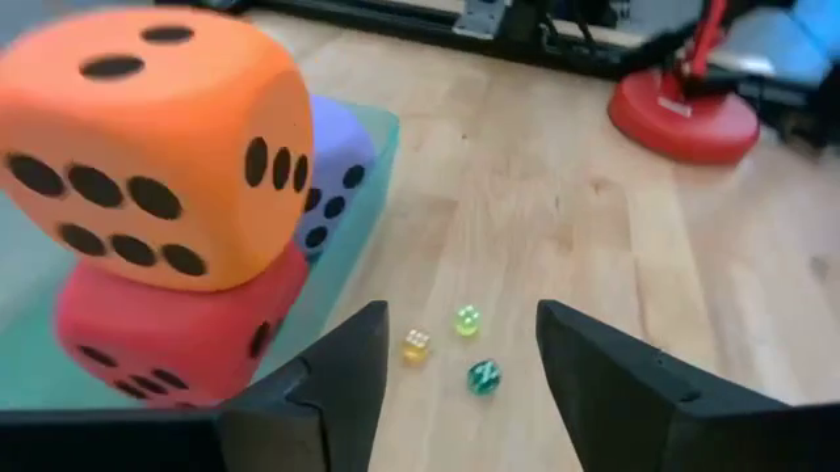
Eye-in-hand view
[request] From the fingertips, how far forward (along the gripper axis) is the orange die at (x=145, y=131), in cm? Leave out the unit.
[reply] 1.7
[request] Based on the wrist camera, what up or down move of the end effector aligns it with the orange die at (x=145, y=131), in cm? Leave out the unit. Use signs: + is down.
[reply] -4.4
[request] lateral/vertical alignment correction for the red die at (x=156, y=327)
Measure in cm. Leave out the unit. Use signs: + is right and down.
[reply] (-10.8, +2.7)
[request] How far forward of the tool tip is the red die at (x=156, y=327), along the tool axis, in cm? Leave out the unit.
[reply] 3.8
[request] In which lateral direction, left or right, does the orange die at (x=145, y=131) sit relative to the gripper?
[reply] left
